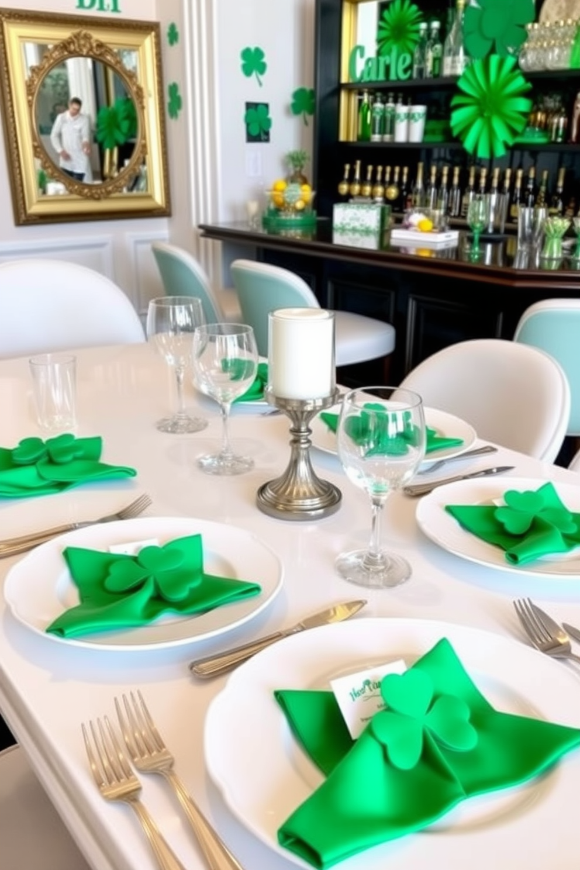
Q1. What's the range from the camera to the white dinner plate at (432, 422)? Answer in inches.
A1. Looks like 66.0 inches.

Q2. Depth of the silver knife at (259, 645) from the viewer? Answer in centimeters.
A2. About 113.6 centimeters from the camera.

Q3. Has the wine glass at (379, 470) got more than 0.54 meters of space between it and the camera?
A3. Yes

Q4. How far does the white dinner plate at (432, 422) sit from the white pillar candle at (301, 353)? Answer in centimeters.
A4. Roughly 37.5 centimeters in a straight line.

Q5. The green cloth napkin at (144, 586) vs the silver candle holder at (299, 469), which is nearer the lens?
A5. Closer: the green cloth napkin

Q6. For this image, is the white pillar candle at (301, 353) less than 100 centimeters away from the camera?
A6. No

